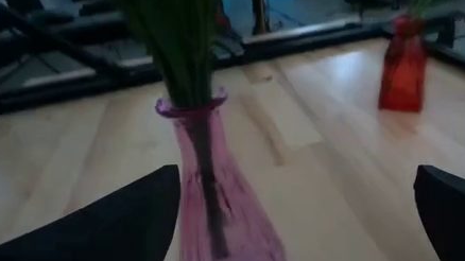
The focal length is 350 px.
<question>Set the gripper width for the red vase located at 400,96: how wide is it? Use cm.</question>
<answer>4.5 cm.</answer>
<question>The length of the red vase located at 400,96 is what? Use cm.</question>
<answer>10.8 cm.</answer>
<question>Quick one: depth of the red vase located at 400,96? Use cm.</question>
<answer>41.2 cm.</answer>
